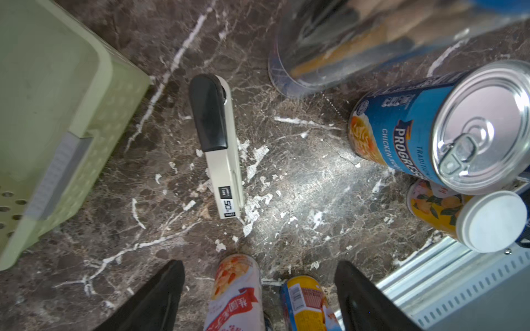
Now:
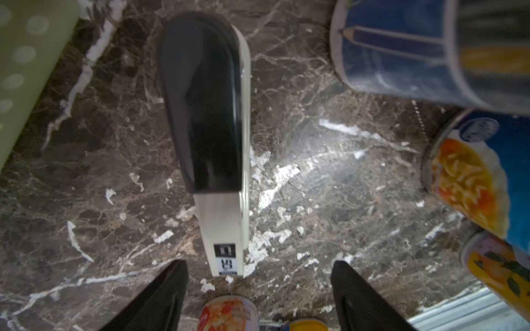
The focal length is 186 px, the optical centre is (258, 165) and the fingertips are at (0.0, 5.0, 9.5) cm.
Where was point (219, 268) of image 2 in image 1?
[223, 209]
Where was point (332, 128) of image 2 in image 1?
[283, 121]
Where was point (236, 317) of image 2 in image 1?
[242, 263]
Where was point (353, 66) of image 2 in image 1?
[285, 83]
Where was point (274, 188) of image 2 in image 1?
[255, 163]
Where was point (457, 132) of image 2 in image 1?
[355, 112]
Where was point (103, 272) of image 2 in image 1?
[151, 237]
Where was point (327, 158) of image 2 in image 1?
[284, 140]
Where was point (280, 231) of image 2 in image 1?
[265, 195]
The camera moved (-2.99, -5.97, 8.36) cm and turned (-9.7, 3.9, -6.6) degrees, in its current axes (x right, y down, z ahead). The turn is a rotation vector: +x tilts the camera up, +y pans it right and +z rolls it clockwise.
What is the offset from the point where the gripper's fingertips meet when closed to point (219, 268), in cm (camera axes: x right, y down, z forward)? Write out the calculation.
In image 1: (223, 209)
Lens distortion: small
Without the rotation = (223, 209) rotated by (9.7, -3.9, 6.6) degrees = (208, 172)
Shift in y = 172 - 268 = -96 px
Pixels from centre = 172 - 165 = 7 px
Depth = (focal length · move down - pixels from centre · move ahead) / shift = (186 · (-5.97) - 7 · 8.36) / (-96) = (-1110.42 - 58.52) / (-96) = -1168.94 / (-96) = 12.2 cm
Right of the camera ≈ -2.6 cm
Down from the camera ≈ 6.3 cm
Offset = (right, down, depth) - fingertips = (-2.6, 6.3, 12.2) - (0.0, 5.0, 9.5) = (-2.6, 1.3, 2.7) cm
Is that point where the fingertips would close? no
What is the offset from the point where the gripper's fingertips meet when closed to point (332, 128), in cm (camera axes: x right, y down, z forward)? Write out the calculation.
In image 1: (283, 121)
Lens distortion: small
Without the rotation = (283, 121) rotated by (9.7, -3.9, 6.6) degrees = (278, 89)
Shift in x = 278 - 332 = -54 px
Pixels from centre = 278 - 258 = 20 px
Depth = (focal length · move right - pixels from centre · move ahead) / shift = (186 · (-2.99) - 20 · 8.36) / (-54) = (-556.14 - 167.2) / (-54) = -723.34 / (-54) = 13.4 cm
Right of the camera ≈ 5.3 cm
Down from the camera ≈ -2.5 cm
Offset = (right, down, depth) - fingertips = (5.3, -2.5, 13.4) - (0.0, 5.0, 9.5) = (5.3, -7.5, 3.9) cm
Is that point where the fingertips would close? no
